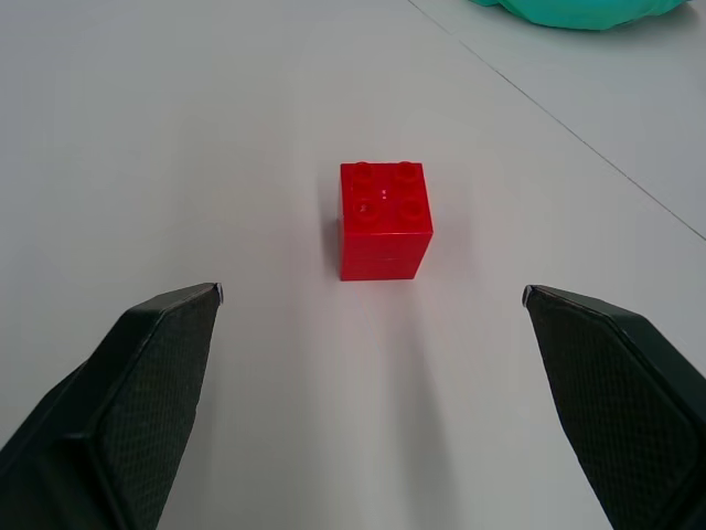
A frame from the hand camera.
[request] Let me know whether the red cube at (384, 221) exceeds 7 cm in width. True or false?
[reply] false
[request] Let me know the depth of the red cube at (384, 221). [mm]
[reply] approx. 145 mm
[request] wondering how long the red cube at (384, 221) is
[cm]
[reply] approx. 4.4 cm
